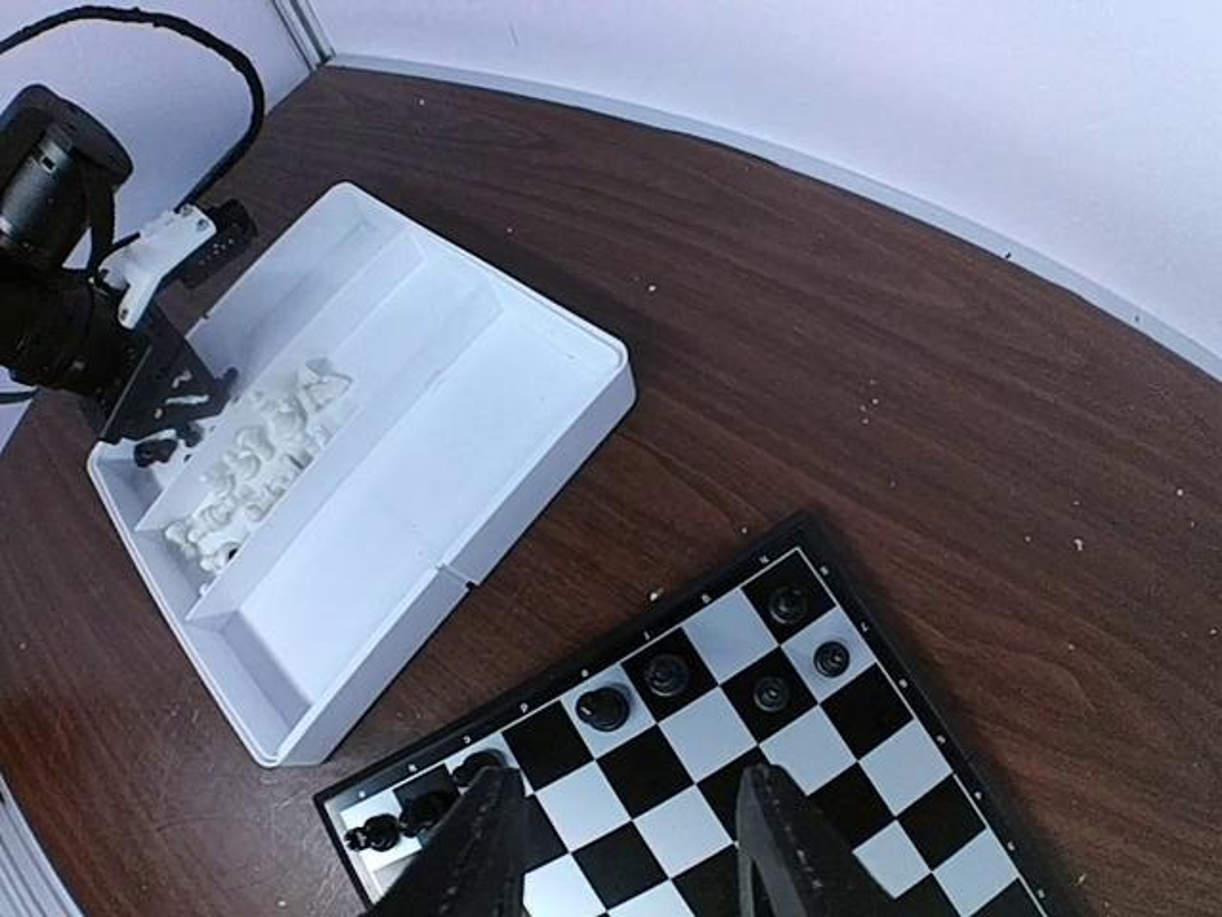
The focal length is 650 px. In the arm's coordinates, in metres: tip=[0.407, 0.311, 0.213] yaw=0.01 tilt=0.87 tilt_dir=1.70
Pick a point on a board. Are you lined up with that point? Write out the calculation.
Board: at (631, 803)
Spot straight below the gripper: (690, 766)
Gap right in the image ≈ -0.025 m
Gap up in the image ≈ -0.016 m
Image right, in the arm's axes = (cos(yaw), sin(yaw)) = (cos(0.01), sin(0.01)) = (1.000, 0.010)
Image up, in the arm's axes = (-sin(yaw), cos(yaw)) = (-0.010, 1.000)
Move = gap right × image right + gap up × image up = -0.025 × (1.000, 0.010) + (-0.016) × (-0.010, 1.000) = (-0.025, -0.016) m
New position = tip + move = (0.407, 0.311) + (-0.025, -0.016) = (0.382, 0.295) m
Distance to move = √((-0.025)² + (-0.016)²) = 0.030 m
Lined up (within 0.02 m)? 0.030 ≥ 0.02, so no
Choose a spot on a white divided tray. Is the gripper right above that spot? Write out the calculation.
White divided tray: at (482, 396)
Spot straight below the gripper: (690, 766)
Gap right in the image ≈ -0.107 m
Gap up in the image ≈ 0.194 m
Image right, in the arm's axes = (cos(yaw), sin(yaw)) = (cos(0.01), sin(0.01)) = (1.000, 0.010)
Image up, in the arm's axes = (-sin(yaw), cos(yaw)) = (-0.010, 1.000)
Move = gap right × image right + gap up × image up = -0.107 × (1.000, 0.010) + 0.194 × (-0.010, 1.000) = (-0.109, 0.193) m
New position = tip + move = (0.407, 0.311) + (-0.109, 0.193) = (0.298, 0.504) m
Distance to move = √((-0.109)² + 0.193²) = 0.222 m
Lined up (within 0.02 m)? 0.222 ≥ 0.02, so no
